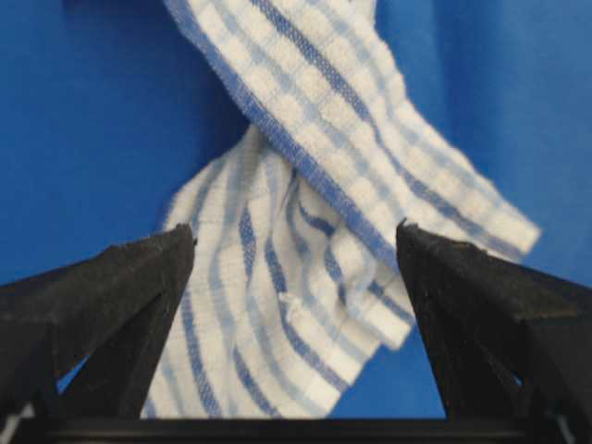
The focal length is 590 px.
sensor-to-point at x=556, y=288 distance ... 10.6cm.
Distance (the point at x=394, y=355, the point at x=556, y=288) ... 13.8cm.
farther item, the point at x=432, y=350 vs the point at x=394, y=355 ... The point at x=394, y=355.
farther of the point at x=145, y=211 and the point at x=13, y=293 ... The point at x=145, y=211.
